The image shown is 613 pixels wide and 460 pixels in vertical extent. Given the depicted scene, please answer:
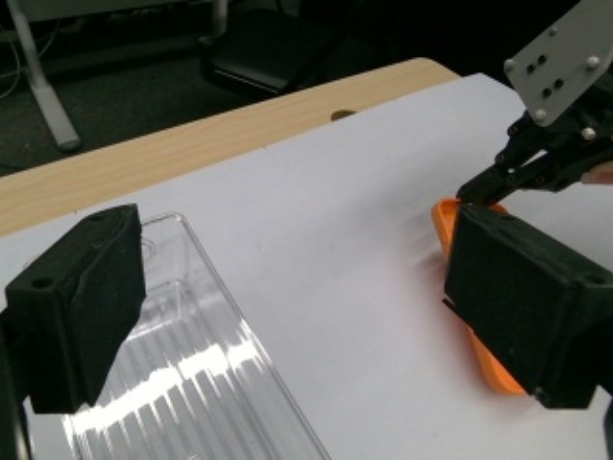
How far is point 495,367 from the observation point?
0.297 m

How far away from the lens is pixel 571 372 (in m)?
0.077

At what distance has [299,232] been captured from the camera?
373mm

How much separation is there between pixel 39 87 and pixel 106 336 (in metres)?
1.698

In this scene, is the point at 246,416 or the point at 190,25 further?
the point at 190,25

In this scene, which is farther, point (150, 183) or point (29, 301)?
point (150, 183)

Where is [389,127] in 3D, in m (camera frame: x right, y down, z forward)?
(0.098, -0.122, 0.504)

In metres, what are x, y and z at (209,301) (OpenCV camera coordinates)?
(-0.068, 0.050, 0.283)

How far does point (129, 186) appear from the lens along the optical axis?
1.304 feet

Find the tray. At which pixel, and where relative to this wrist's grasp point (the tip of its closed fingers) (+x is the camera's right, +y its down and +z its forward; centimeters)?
[190,374], offset (-7.8, 9.0, 15.8)

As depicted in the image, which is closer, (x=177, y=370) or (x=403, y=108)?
(x=177, y=370)

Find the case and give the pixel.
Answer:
[443, 215]

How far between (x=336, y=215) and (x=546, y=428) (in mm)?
224

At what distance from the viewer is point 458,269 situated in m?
0.101

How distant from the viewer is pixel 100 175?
0.401m

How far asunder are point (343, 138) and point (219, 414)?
1.061 ft

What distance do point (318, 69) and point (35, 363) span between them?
883mm

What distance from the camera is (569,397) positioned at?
0.259ft

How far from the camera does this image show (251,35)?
3.473 ft
